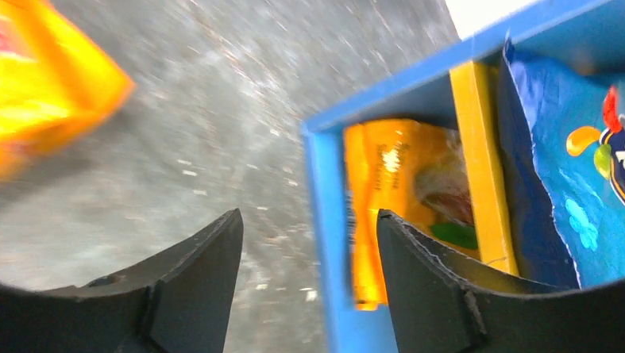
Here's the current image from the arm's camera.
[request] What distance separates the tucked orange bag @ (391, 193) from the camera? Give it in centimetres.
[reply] About 23.0 centimetres from the camera.
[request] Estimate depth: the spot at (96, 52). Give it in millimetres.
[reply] Estimated at 151 millimetres.
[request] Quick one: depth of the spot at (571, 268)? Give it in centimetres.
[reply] Approximately 12.6 centimetres.
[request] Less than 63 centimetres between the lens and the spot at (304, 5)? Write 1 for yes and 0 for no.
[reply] 1
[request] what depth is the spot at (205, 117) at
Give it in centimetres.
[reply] I'd estimate 22.9 centimetres.
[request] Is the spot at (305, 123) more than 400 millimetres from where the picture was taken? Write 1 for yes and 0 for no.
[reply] 0
